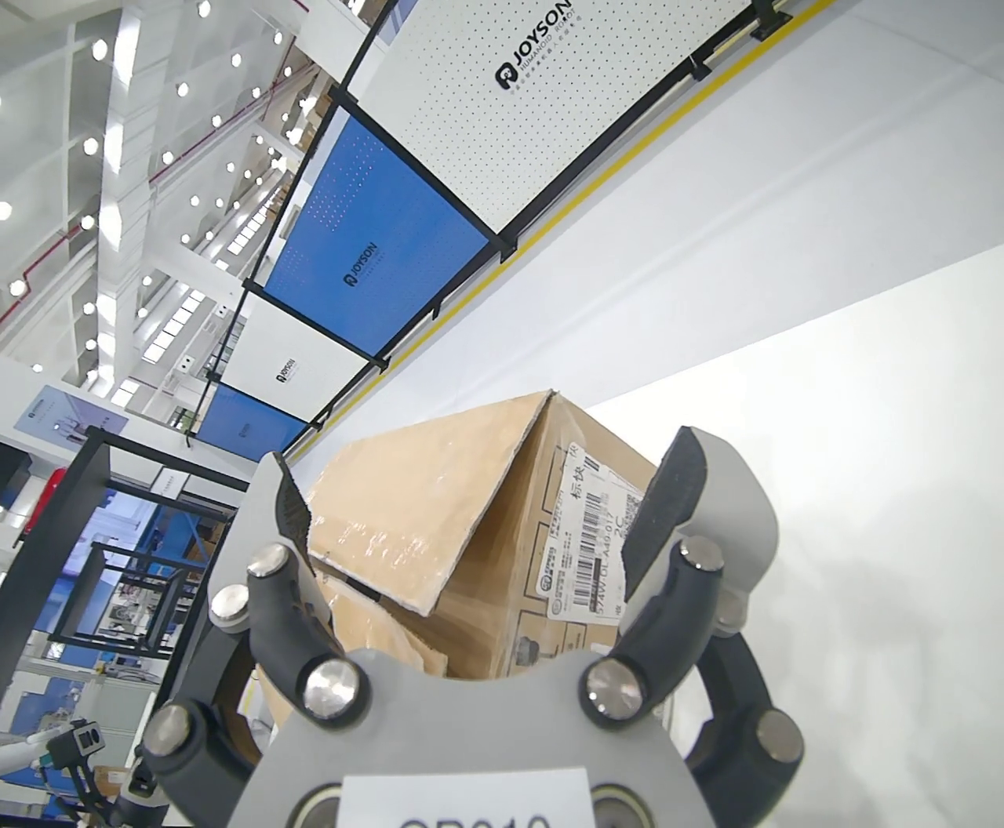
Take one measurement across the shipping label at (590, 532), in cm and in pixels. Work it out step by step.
Real span ≈ 8.0 cm
Endpoints: (574, 622), (603, 465)
Span in pixels = √((603 − 574)² + (622 − 465)²) = 160 px
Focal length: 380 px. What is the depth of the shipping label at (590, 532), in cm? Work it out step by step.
Depth = focal length × real span / span in pixels = 380 × 8.0 / 160 = 19.0 cm
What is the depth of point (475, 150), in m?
1.802
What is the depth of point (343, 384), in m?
3.323
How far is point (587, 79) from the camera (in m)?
1.537
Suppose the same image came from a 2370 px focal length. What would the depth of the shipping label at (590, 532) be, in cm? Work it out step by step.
Depth = focal length × real span / span in pixels = 2370 × 8.0 / 160 = 118.5 cm
